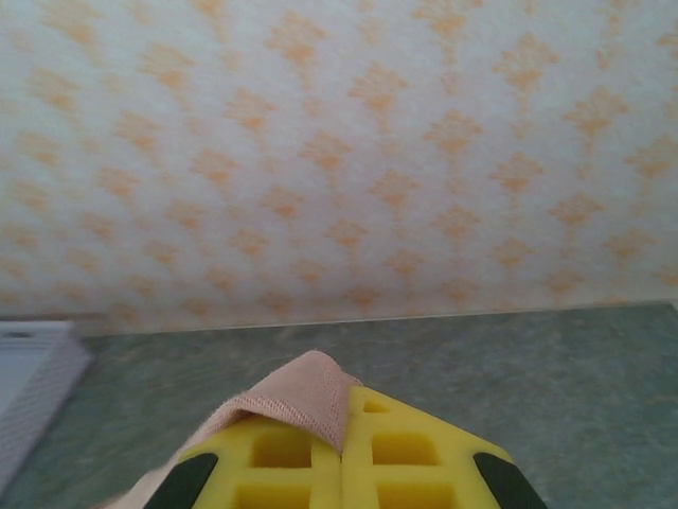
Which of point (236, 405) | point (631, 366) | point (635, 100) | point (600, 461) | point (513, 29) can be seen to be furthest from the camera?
point (631, 366)

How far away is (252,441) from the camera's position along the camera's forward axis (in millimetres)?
68

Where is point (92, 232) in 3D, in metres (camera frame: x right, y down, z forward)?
(-0.368, -0.027, 0.604)

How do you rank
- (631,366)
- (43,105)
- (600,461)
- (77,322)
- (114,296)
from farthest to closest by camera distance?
1. (77,322)
2. (114,296)
3. (631,366)
4. (43,105)
5. (600,461)

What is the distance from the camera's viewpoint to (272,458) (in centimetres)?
7.2

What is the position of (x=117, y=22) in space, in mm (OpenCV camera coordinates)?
(-221, -223, 401)

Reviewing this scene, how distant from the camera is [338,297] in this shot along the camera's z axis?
64.3 centimetres

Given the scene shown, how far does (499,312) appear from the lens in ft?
1.99

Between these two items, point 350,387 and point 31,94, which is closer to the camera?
point 350,387

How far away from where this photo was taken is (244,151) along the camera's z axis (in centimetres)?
48.6

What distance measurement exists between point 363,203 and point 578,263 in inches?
11.90

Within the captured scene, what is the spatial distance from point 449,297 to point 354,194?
8.95 inches

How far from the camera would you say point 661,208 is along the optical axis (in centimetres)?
48.2

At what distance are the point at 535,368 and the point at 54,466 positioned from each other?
0.67 m

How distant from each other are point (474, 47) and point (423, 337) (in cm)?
38.2

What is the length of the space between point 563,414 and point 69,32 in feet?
2.22

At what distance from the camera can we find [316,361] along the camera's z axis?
0.10 meters

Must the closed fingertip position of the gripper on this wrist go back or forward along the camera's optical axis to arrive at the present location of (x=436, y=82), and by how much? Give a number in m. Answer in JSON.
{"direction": "forward", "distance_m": 0.317}

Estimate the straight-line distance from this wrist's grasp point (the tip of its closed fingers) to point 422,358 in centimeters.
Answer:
50.6

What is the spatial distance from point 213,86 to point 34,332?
21.71 inches

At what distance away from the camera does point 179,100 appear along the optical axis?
0.45m

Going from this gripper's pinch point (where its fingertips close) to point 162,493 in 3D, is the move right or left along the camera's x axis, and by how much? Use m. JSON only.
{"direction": "left", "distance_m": 0.024}

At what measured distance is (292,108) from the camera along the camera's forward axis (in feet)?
1.46

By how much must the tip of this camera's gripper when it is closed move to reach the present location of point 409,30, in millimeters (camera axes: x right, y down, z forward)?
(61, -240, 288)

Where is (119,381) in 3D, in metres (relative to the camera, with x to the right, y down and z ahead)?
(-0.358, 0.208, 0.655)

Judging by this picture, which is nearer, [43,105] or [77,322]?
[43,105]
